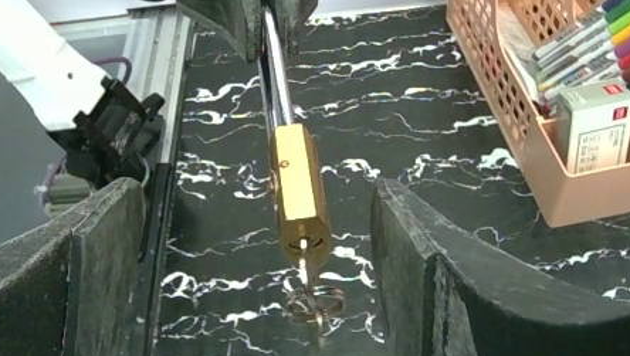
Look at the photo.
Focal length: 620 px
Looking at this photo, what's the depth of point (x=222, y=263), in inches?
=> Roughly 24.8 in.
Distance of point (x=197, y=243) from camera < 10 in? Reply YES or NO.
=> NO
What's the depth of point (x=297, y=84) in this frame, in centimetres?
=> Depth: 75.8 cm.
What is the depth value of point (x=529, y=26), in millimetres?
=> Around 741 mm.
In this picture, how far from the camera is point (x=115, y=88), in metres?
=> Looks like 0.592 m.
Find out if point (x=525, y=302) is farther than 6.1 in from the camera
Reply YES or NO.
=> NO
